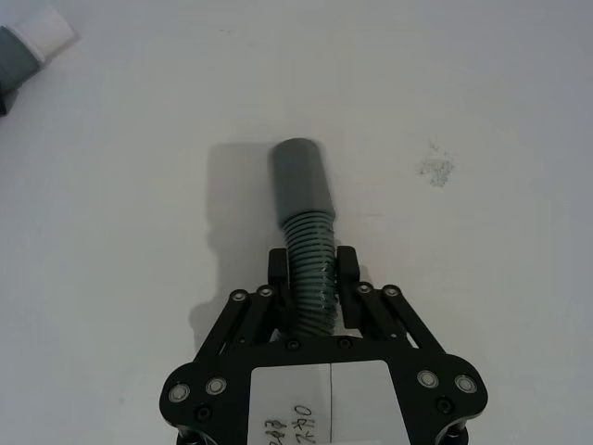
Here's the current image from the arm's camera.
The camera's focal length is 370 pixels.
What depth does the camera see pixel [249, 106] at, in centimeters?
20.7 cm
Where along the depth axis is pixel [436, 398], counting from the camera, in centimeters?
10.2 cm
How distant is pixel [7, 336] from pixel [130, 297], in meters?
0.058 m
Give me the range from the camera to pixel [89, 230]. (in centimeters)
18.4 cm
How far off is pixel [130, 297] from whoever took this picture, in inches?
6.8 in
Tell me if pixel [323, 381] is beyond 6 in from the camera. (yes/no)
No
